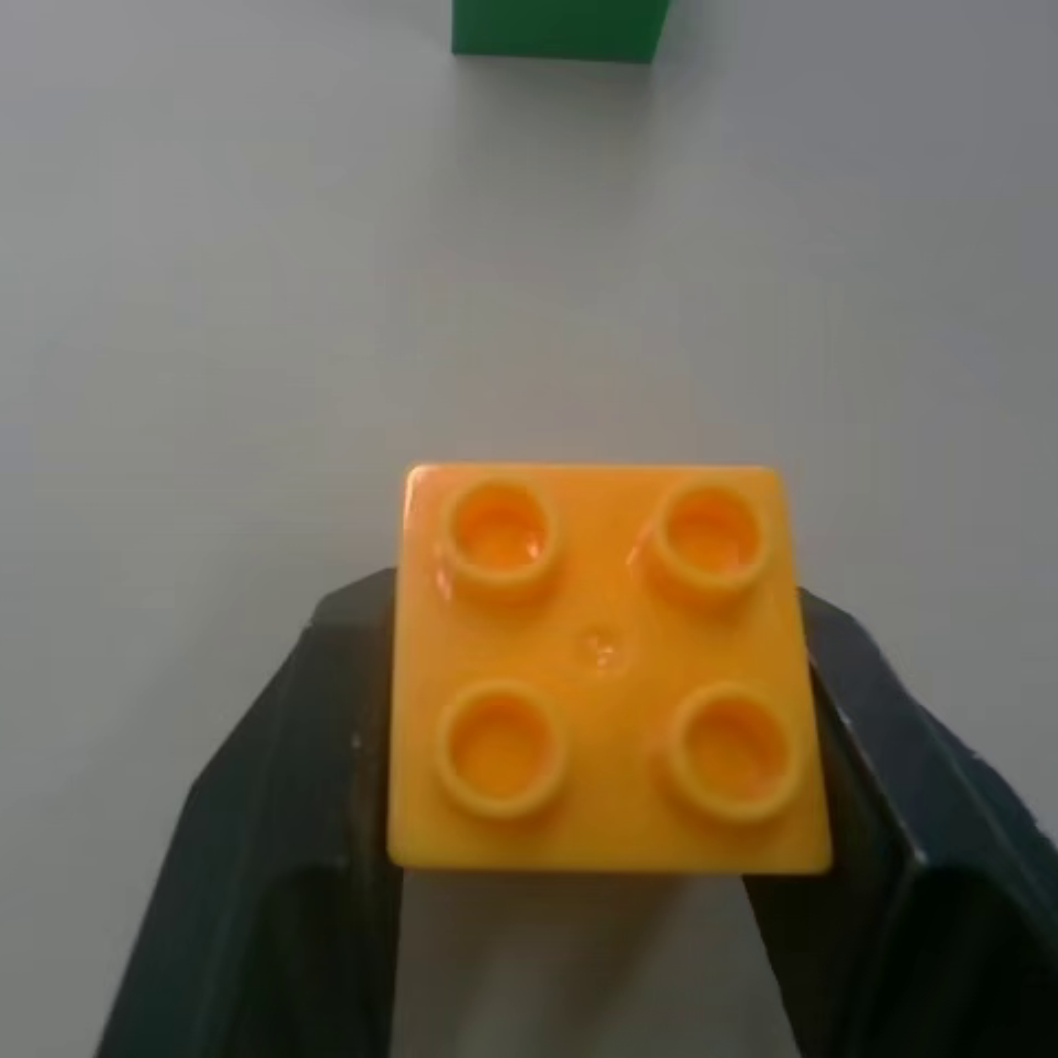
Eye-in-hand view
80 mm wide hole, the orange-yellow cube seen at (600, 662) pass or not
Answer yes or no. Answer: Yes.
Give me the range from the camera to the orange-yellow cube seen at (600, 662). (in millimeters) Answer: 70
